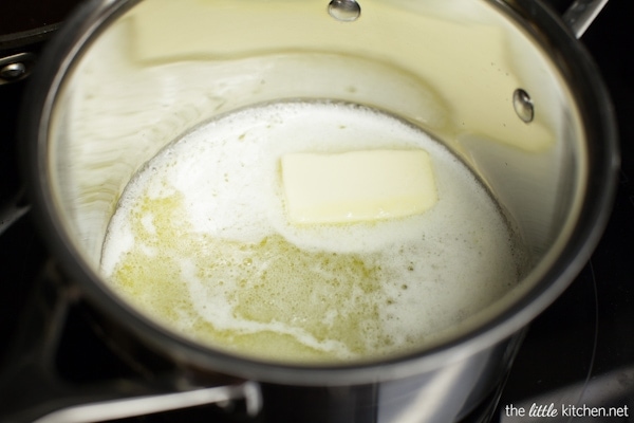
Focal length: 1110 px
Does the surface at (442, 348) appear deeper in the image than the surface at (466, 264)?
No
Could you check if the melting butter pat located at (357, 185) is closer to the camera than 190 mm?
No
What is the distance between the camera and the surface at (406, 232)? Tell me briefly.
Somewhere near 432 mm.
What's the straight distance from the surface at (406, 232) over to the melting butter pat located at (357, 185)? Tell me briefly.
Around 28 mm, point to point.
